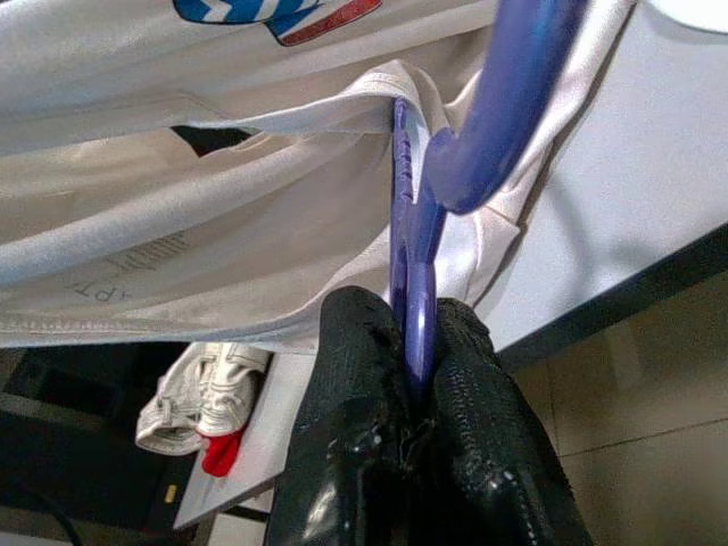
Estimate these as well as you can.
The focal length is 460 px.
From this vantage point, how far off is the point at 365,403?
0.059 meters.
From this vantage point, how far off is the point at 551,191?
0.230 meters.
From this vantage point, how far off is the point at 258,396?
0.698 meters.
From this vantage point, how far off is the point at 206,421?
0.701 meters.
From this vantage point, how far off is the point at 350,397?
0.060 meters.
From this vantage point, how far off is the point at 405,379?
0.069 meters.
